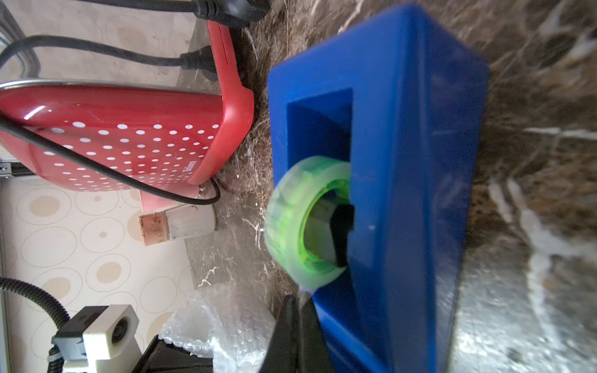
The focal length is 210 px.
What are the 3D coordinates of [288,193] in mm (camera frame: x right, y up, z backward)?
(-3, -2, -69)

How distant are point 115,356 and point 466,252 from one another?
0.942 feet

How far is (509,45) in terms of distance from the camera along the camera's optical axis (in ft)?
0.252

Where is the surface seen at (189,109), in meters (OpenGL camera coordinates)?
(-0.093, 0.061, -0.181)

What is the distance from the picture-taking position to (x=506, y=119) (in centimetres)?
8.0

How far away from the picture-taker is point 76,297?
0.594m

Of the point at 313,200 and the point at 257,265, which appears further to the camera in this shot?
the point at 257,265

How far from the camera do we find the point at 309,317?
0.076 meters

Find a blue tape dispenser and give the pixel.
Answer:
(404, 161)

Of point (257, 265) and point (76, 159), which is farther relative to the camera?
point (257, 265)

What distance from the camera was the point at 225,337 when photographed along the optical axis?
0.648ft

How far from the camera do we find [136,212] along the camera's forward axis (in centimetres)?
72.4

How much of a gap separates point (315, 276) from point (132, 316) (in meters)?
0.241

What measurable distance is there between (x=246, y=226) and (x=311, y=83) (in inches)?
9.70

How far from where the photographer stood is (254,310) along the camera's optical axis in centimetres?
22.2

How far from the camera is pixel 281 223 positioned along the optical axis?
0.068m

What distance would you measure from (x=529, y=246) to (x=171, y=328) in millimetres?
271

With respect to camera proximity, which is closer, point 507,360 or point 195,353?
point 507,360

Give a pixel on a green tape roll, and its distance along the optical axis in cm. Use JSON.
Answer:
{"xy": [290, 219], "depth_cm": 6.5}
